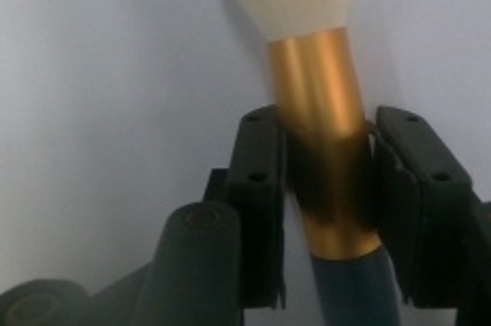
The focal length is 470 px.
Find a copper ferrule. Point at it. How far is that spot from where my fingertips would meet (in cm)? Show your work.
Where the fingertips would meet: pixel (324, 143), depth ≈ 11.2 cm
Copper ferrule: pixel (317, 90), depth ≈ 8.3 cm
Forward = object depth - fingertip depth = 8.3 - 11.2 = -2.9 cm
Right of the fingertips ≈ -0.4 cm
Down from the fingertips ≈ -1.1 cm
Total distance = sqrt(forward^2 + right^2 + down^2) = sqrt((-2.9)^2 + (-0.4)^2 + (-1.1)^2) = 3.1 cm
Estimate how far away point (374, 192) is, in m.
0.086
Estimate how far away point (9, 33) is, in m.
0.107
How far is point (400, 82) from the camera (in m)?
0.107
